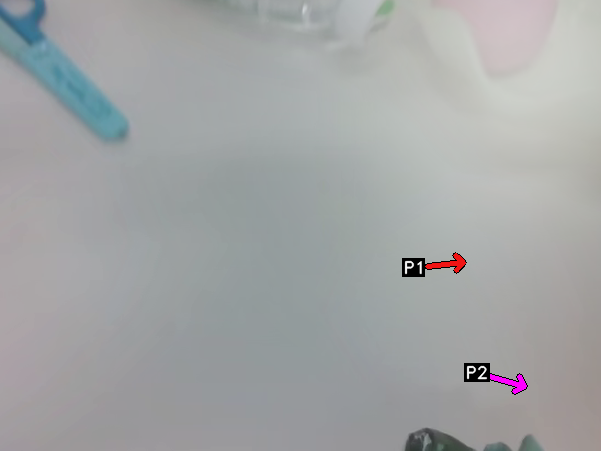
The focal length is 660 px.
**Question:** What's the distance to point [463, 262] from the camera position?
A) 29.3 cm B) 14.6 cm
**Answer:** A) 29.3 cm

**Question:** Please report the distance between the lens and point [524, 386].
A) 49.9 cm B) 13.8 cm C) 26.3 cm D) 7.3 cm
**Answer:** C) 26.3 cm

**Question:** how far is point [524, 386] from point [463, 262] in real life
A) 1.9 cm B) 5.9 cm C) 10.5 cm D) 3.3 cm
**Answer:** B) 5.9 cm

